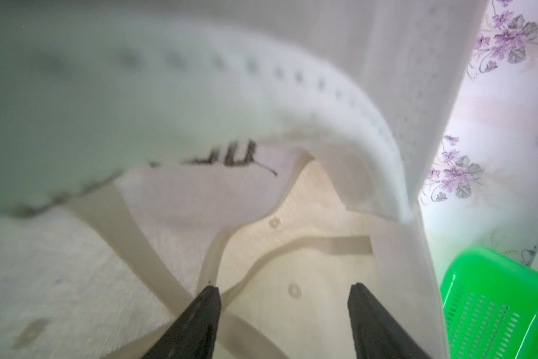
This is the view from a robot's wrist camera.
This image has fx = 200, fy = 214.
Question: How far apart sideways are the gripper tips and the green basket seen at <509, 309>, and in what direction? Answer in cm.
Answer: right: 31.2

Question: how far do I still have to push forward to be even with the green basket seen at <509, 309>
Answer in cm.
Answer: 11.0

